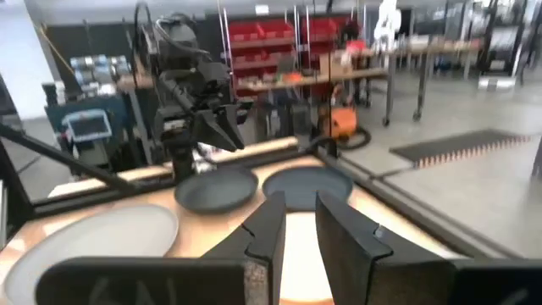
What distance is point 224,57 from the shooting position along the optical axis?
3707 mm

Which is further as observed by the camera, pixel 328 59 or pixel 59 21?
pixel 59 21

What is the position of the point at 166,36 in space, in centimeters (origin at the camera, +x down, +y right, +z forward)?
(-17.9, -16.1, 41.5)

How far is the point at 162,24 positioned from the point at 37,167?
3.461 metres

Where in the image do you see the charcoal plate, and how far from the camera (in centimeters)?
(216, 188), 62.1 centimeters

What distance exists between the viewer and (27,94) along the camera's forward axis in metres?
3.421

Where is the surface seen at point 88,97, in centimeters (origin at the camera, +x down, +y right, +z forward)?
(-42.3, -140.0, 206.8)

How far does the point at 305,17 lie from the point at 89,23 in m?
2.732

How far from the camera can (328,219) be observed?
0.086 m

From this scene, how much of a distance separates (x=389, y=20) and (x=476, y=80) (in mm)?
3228

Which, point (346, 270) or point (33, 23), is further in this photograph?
point (33, 23)

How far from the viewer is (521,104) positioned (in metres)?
3.586

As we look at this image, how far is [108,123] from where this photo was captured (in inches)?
84.27

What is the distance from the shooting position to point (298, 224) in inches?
18.92

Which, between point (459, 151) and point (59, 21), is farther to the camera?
point (59, 21)

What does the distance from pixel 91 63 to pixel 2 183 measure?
6.348 feet

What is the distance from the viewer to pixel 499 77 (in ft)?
14.387

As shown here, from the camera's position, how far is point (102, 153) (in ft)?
7.453
